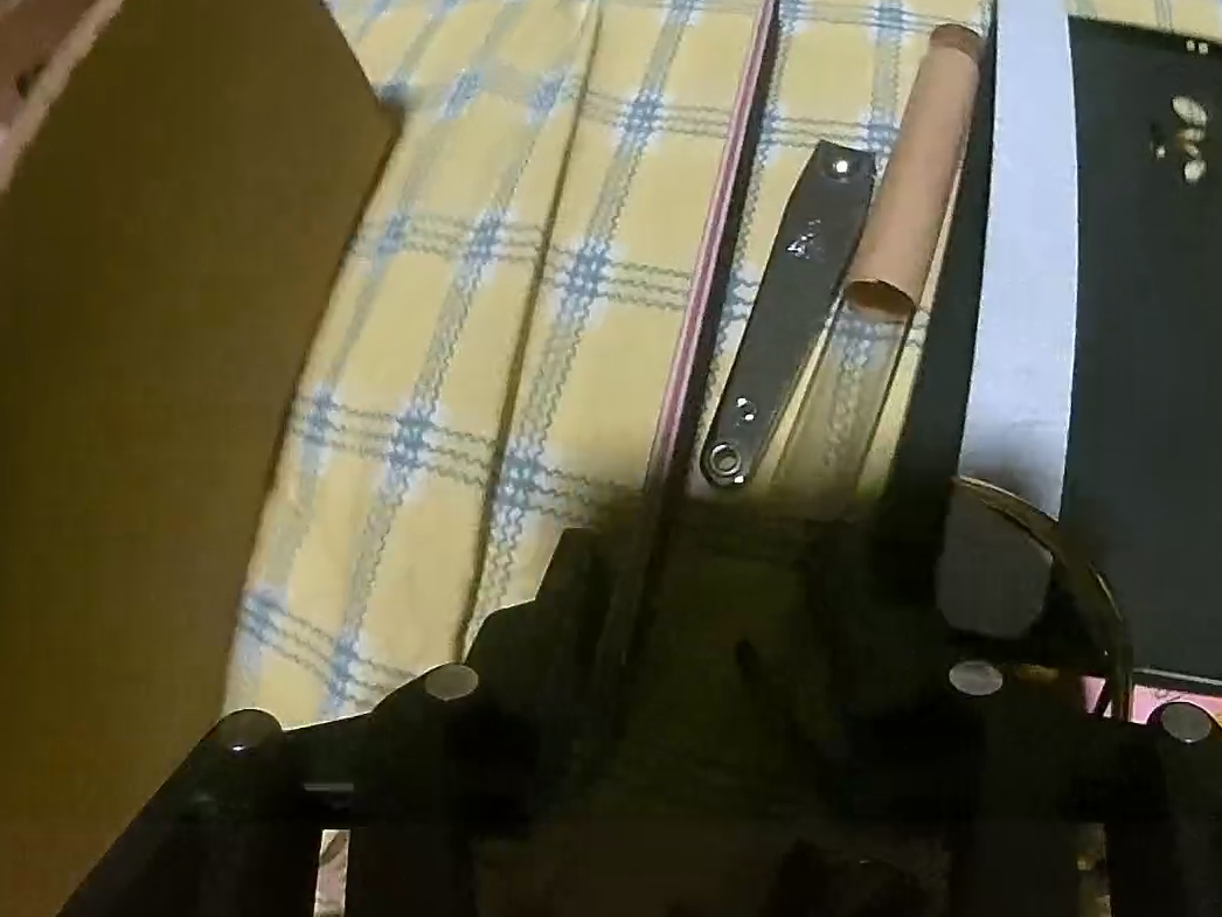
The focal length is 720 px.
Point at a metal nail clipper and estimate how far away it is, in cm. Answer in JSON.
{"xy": [793, 306], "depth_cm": 13.9}
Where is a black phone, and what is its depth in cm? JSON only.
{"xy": [1179, 341], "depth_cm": 11.8}
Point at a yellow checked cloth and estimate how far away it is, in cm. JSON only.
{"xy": [513, 166], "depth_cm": 16.3}
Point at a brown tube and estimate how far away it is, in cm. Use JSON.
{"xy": [922, 178], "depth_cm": 14.1}
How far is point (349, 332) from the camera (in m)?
0.15
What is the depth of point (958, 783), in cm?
6.2
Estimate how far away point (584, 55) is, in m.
0.18
